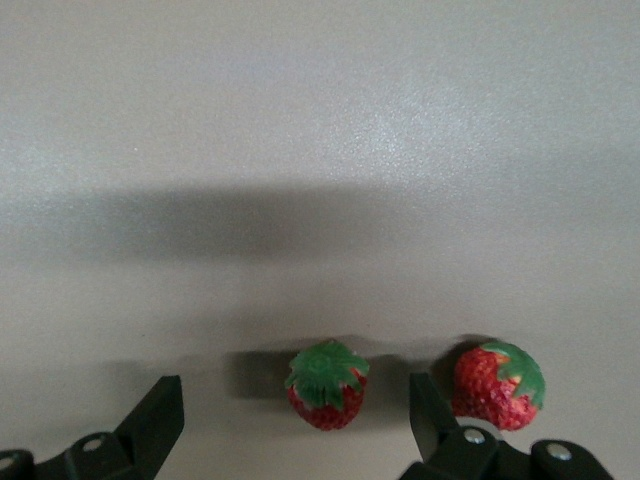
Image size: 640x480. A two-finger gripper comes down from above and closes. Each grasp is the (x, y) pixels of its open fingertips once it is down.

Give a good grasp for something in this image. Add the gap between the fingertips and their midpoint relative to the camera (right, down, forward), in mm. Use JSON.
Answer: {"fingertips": [[262, 371], [392, 375]], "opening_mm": 53, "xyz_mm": [2, 53, 157]}

